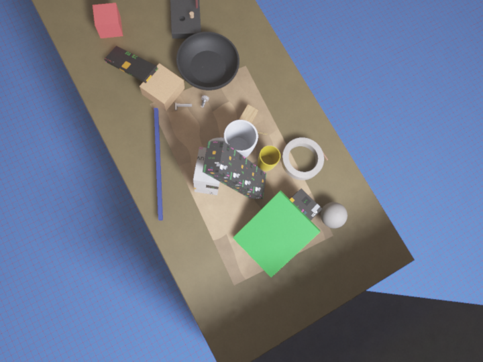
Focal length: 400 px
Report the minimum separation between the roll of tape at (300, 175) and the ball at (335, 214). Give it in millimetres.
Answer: 77 mm
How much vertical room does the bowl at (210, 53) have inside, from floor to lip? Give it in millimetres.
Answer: 36 mm
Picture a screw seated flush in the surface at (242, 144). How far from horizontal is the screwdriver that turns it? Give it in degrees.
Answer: 89°
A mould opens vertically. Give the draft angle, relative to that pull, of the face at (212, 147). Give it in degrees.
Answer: 59°
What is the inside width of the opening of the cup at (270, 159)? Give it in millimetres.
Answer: 47 mm
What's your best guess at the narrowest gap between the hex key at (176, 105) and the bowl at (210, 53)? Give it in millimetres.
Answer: 42 mm
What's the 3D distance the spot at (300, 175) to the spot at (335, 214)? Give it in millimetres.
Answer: 132 mm
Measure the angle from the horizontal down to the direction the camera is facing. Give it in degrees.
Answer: 76°
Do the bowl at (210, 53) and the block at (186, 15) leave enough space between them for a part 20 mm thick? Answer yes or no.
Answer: no
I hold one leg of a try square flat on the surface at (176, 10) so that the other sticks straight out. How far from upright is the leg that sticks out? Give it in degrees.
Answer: 0°
